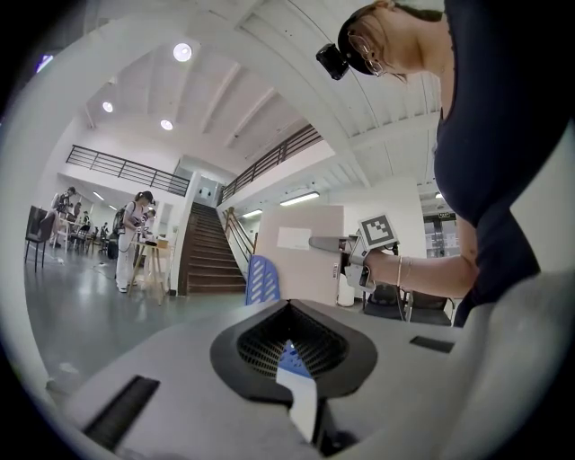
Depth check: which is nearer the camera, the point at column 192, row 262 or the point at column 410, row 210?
the point at column 410, row 210
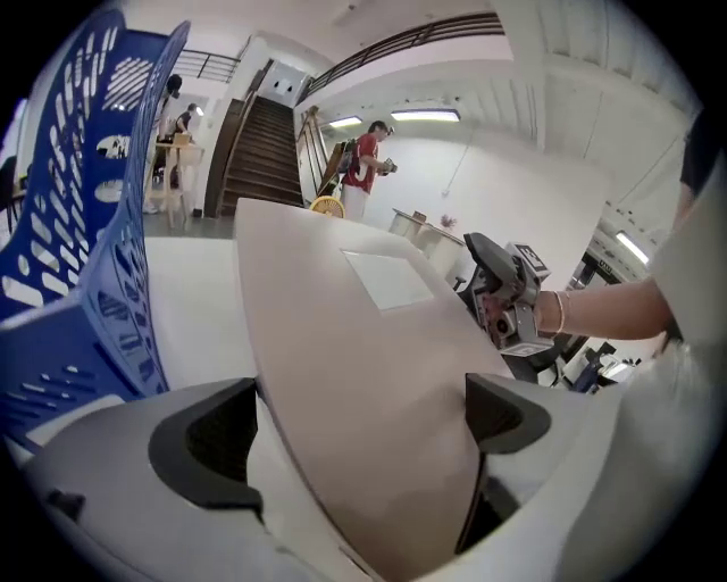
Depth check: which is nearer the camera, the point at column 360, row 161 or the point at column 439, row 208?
the point at column 360, row 161
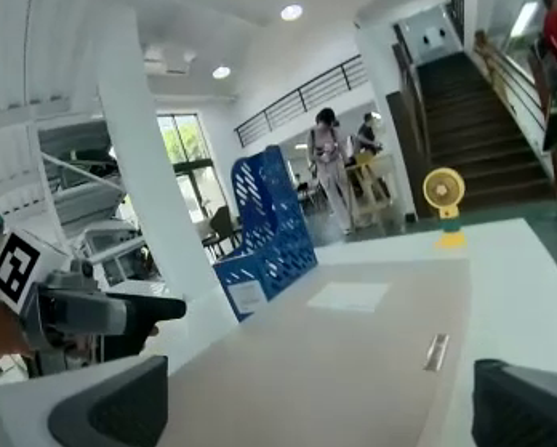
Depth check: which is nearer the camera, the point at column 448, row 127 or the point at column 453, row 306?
the point at column 453, row 306
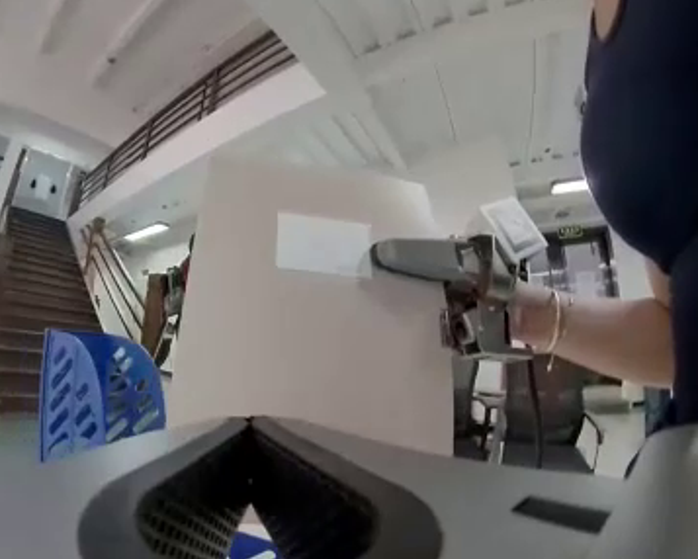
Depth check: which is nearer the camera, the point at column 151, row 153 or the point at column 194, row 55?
the point at column 151, row 153
